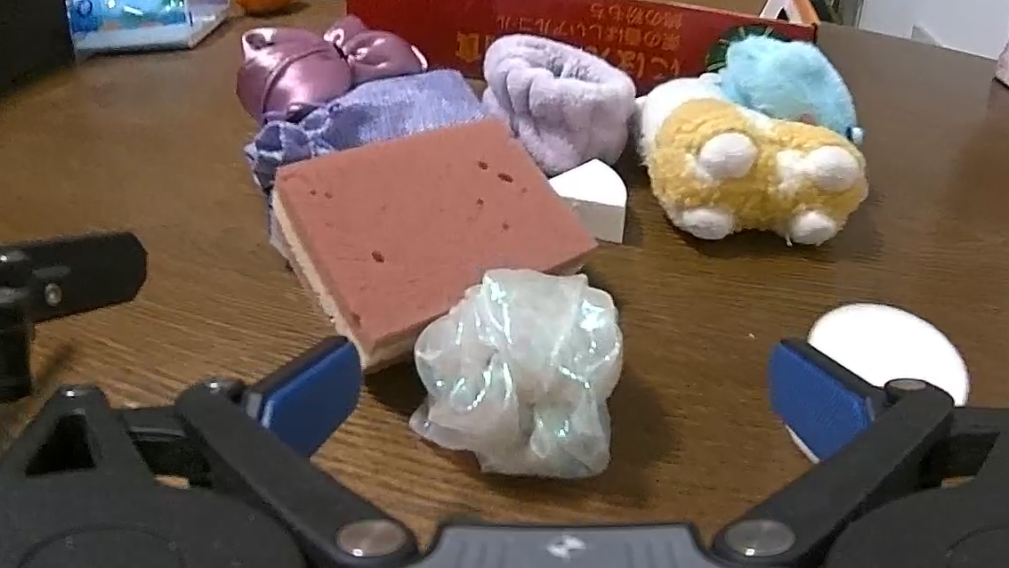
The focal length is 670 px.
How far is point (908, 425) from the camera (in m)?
0.076
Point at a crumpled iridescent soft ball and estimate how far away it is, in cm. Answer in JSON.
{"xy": [519, 374], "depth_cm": 17.4}
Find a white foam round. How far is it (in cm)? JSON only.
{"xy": [892, 347], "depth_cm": 20.0}
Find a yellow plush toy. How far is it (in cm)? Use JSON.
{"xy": [754, 160], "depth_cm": 28.0}
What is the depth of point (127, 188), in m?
0.313
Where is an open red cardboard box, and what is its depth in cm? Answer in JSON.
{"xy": [568, 18], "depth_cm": 42.7}
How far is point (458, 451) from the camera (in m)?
0.196
